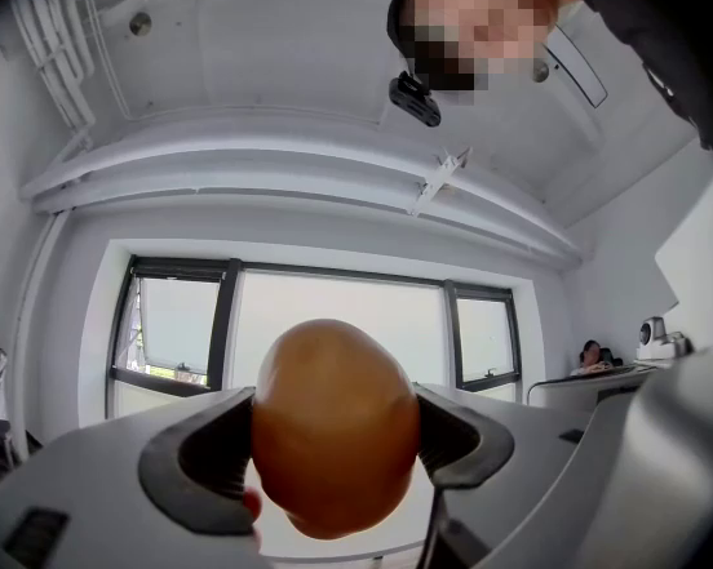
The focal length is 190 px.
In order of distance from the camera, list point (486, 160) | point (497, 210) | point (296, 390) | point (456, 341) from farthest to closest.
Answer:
1. point (456, 341)
2. point (497, 210)
3. point (486, 160)
4. point (296, 390)

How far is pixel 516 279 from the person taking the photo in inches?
60.51

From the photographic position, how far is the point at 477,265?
1.38 metres

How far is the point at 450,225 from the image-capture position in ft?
4.16

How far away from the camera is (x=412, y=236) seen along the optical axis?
1.27m

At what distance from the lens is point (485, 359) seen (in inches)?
59.81

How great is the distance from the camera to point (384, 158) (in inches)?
30.00

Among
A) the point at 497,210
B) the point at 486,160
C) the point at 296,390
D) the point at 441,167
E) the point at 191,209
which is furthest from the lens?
the point at 497,210

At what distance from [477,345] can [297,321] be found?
1498 millimetres

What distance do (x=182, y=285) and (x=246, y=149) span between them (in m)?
1.05

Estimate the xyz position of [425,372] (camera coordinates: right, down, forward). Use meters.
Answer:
(0.533, 0.659, 1.377)

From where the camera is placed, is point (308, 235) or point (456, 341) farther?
point (456, 341)

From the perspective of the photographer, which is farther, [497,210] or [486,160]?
[497,210]

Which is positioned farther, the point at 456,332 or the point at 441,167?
the point at 456,332

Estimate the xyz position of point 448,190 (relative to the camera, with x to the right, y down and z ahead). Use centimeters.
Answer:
(54.9, -55.3, 105.2)

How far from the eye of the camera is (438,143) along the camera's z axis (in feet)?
2.82

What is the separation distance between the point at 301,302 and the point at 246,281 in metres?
0.41

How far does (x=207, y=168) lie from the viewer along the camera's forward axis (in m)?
0.69

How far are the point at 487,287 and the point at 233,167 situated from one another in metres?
2.13

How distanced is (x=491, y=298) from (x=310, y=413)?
2.08 metres

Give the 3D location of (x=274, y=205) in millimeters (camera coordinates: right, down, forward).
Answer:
(-474, -470, 1044)

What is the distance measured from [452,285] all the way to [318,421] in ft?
5.62

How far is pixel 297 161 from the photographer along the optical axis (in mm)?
805
